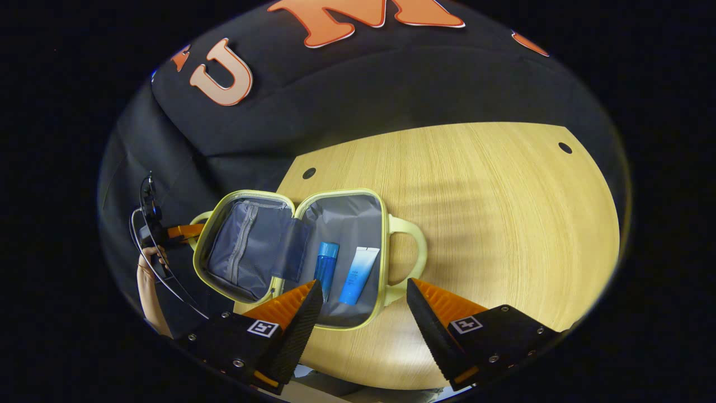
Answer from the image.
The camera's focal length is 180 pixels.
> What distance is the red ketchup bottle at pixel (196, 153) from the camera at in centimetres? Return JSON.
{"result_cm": null}
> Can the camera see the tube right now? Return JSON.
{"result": true}
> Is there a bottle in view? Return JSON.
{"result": true}
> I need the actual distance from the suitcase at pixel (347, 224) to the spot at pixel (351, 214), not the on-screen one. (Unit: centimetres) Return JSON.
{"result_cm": 2.6}
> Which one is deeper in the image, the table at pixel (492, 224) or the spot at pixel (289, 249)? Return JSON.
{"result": "spot at pixel (289, 249)"}
